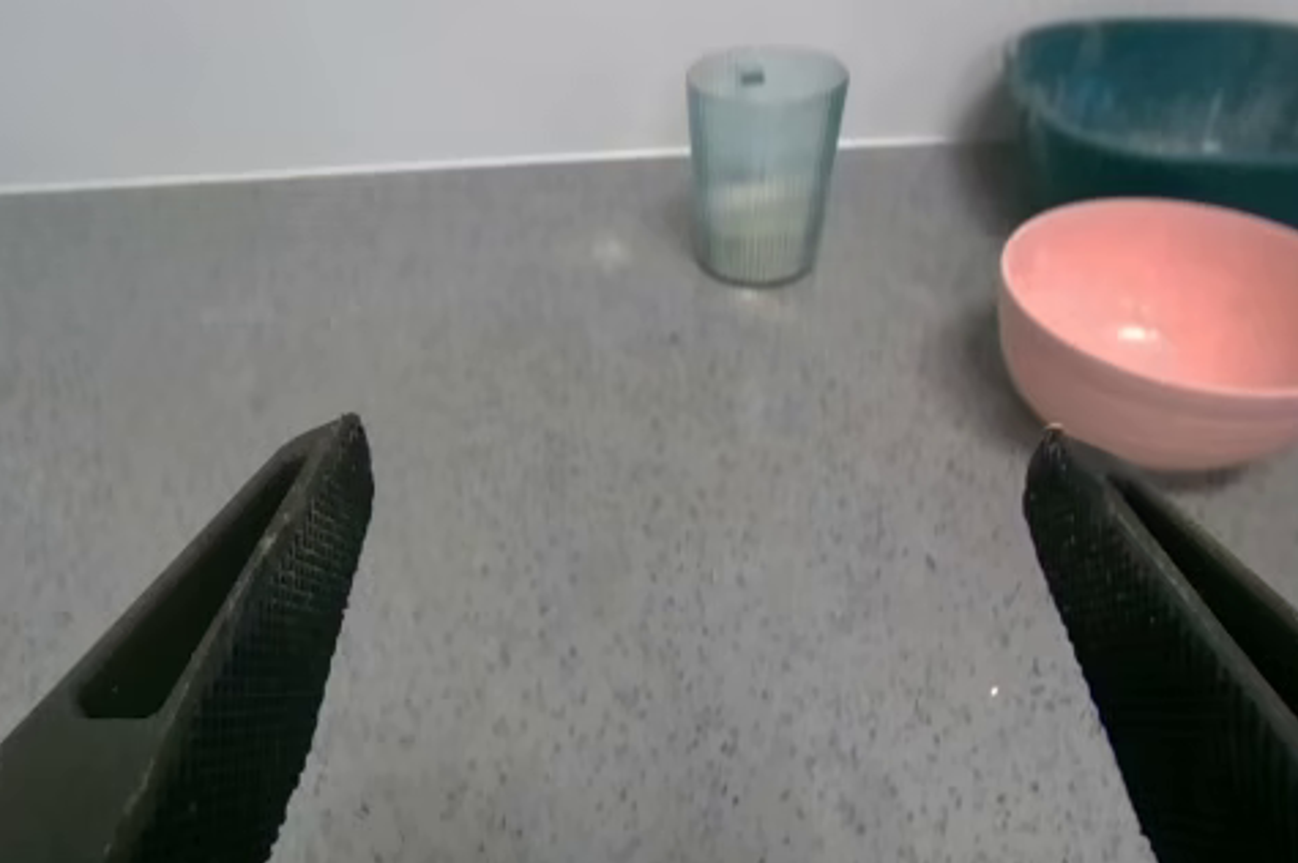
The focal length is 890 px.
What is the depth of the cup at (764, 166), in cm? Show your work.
Physical size: about 7.3 cm
Edges: (692, 166), (832, 166)
Size in the image = 832 - 692 = 140 px
Distance from the camera = focal length * physical size / size in the image = 890 * 7.3 / 140 = 46.4 cm
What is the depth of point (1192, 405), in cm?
32.0
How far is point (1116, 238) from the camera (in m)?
0.41
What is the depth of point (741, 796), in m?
0.29
